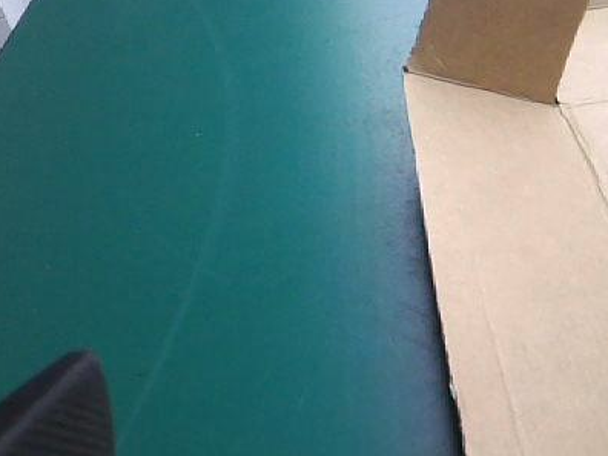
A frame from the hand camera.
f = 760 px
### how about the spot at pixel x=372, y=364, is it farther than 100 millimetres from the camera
yes

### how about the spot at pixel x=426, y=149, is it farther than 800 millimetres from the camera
no

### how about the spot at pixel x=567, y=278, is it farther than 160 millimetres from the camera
yes

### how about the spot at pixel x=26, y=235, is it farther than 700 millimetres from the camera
no

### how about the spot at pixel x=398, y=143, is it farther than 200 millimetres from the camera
yes

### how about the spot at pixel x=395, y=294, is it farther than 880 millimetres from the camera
no

